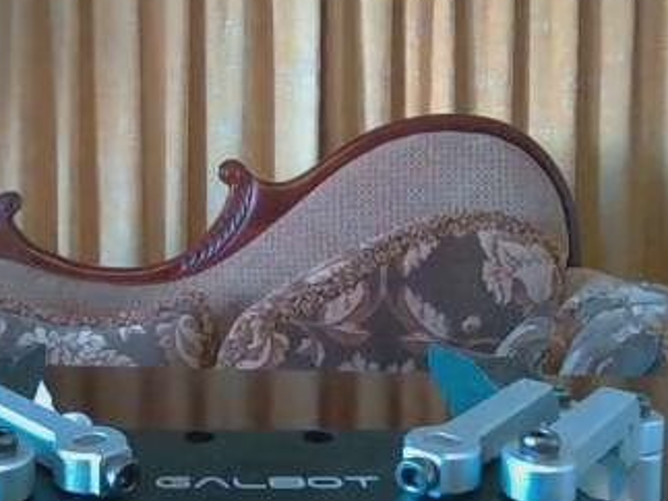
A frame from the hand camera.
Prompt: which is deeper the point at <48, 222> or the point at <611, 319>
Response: point at <48, 222>

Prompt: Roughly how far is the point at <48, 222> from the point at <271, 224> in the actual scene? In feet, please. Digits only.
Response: 2.9

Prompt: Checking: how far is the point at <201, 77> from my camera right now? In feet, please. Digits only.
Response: 8.0

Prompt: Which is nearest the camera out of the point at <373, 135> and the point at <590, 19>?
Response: point at <373, 135>

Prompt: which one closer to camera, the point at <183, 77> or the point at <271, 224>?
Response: point at <271, 224>

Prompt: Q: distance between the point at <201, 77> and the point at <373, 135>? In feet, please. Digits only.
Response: 2.3

